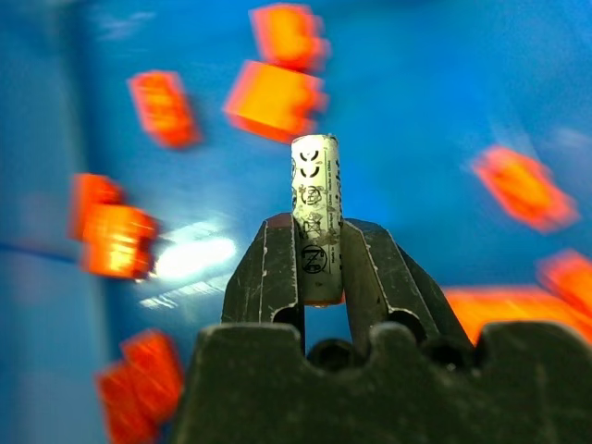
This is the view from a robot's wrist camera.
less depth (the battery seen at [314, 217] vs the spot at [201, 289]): the battery seen at [314, 217]
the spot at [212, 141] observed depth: 0.174 metres
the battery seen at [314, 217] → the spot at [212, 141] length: 0.094 metres
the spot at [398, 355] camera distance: 0.056 metres
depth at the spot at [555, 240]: 0.145 metres
